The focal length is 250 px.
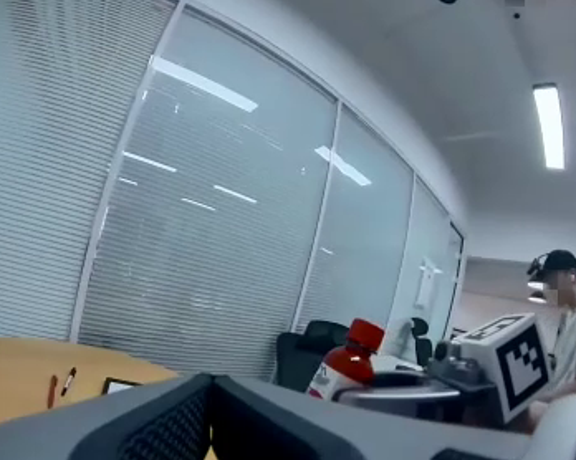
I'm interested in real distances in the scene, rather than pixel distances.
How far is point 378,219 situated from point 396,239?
0.326 metres

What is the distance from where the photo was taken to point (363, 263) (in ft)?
5.878

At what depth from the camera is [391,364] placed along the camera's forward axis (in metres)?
1.584

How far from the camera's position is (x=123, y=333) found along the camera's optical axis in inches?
31.74

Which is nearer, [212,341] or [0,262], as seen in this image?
[0,262]

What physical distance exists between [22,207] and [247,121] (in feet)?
3.480

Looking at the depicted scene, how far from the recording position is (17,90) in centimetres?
52.8

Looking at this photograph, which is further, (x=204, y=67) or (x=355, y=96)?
(x=355, y=96)

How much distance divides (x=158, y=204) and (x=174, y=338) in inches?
23.58

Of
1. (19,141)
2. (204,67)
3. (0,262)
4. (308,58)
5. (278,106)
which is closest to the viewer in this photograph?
(0,262)

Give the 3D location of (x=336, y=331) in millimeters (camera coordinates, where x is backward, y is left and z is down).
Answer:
(-1296, -275, 526)

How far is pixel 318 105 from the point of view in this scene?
1.525 m

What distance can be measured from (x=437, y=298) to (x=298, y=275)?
92.94 inches

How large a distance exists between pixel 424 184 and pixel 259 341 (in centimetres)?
219.6

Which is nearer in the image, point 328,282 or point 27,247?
point 27,247

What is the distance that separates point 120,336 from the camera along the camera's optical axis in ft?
2.616

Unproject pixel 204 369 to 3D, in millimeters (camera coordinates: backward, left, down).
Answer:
(-1043, 371, 679)

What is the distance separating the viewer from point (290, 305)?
1.374 meters

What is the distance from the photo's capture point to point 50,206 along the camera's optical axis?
63.6 centimetres

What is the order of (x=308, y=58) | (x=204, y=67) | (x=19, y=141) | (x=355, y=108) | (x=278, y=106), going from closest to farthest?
1. (x=19, y=141)
2. (x=204, y=67)
3. (x=278, y=106)
4. (x=308, y=58)
5. (x=355, y=108)

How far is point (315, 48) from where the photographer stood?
1.580m

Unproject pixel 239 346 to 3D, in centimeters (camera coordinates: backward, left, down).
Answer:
(-116.6, 22.3, 59.0)

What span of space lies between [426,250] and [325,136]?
5.593ft
